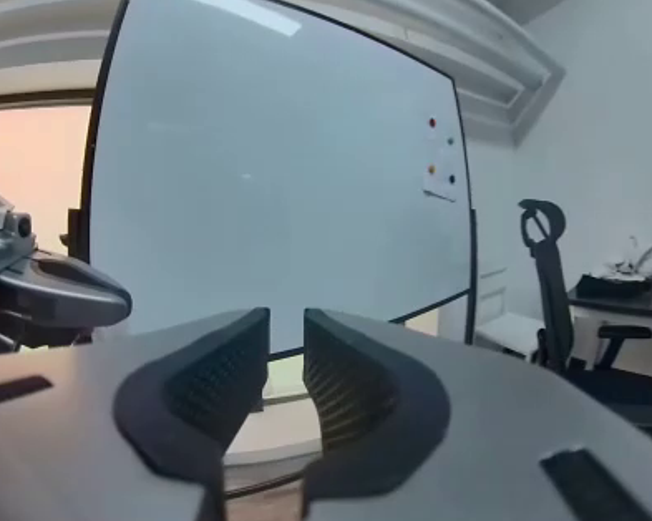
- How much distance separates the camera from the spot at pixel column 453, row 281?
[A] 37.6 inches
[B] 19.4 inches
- A
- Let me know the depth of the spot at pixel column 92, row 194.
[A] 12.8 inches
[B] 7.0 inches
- A
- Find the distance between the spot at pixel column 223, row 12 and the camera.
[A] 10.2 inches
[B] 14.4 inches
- B
